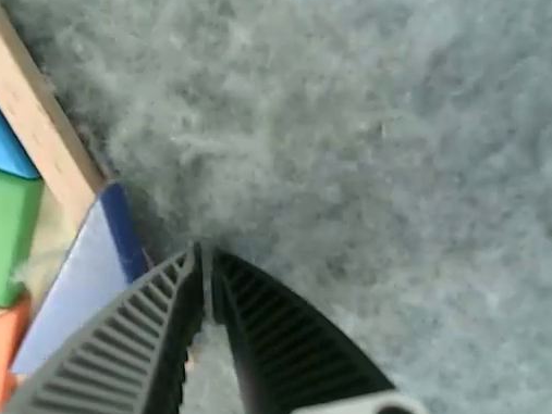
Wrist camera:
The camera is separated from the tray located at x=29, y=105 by 11.0 centimeters.
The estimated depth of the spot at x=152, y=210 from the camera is 12.4 centimeters.
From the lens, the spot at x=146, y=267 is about 12.6 centimeters away.
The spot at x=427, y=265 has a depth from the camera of 12.7 centimeters.
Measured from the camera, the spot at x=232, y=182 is 12.1 centimeters away.
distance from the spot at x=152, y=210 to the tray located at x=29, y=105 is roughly 3.7 centimeters
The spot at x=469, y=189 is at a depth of 12.1 centimeters.
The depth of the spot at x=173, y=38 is 11.2 centimeters.
